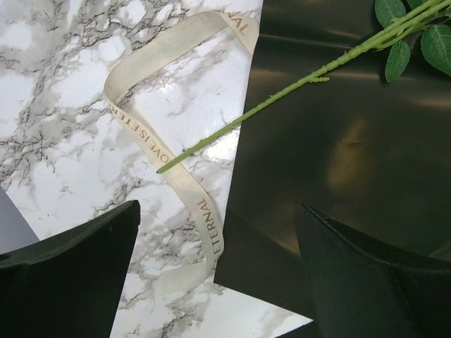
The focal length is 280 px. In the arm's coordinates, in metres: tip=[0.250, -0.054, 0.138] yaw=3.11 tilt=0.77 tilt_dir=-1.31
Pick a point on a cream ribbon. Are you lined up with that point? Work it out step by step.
Cream ribbon: pixel (201, 26)
Where the gripper would land if lowered straight down: (255, 174)
Error right in the picture: about -0.051 m
Error up in the picture: about 0.138 m
Picture right, in the arm's axes = (cos(yaw), sin(yaw)) = (cos(3.11), sin(3.11)) = (-1.000, 0.032)
Picture up, in the arm's axes = (-sin(yaw), cos(yaw)) = (-0.032, -1.000)
Move = error right * picture right + error up * picture up = -0.051 * (-1.000, 0.032) + 0.138 * (-0.032, -1.000) = (0.047, -0.140) m
New position = tip + move = (0.250, -0.054) + (0.047, -0.140) = (0.297, -0.194) m
Length of the move = sqrt(0.047^2 + (-0.140)^2) = 0.148 m
Lined up (within 0.02 m)? 0.148 >= 0.02, so no
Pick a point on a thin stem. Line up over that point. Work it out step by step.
Thin stem: pixel (412, 19)
Where the gripper would land if lowered straight down: (255, 174)
Error right in the picture: about 0.115 m
Error up in the picture: about 0.120 m
Picture right, in the arm's axes = (cos(yaw), sin(yaw)) = (cos(3.11), sin(3.11)) = (-1.000, 0.032)
Picture up, in the arm's axes = (-sin(yaw), cos(yaw)) = (-0.032, -1.000)
Move = error right * picture right + error up * picture up = 0.115 * (-1.000, 0.032) + 0.120 * (-0.032, -1.000) = (-0.119, -0.116) m
New position = tip + move = (0.250, -0.054) + (-0.119, -0.116) = (0.131, -0.170) m
Length of the move = sqrt((-0.119)^2 + (-0.116)^2) = 0.166 m
Lined up to begin with (within 0.02 m)? 0.166 >= 0.02, so no
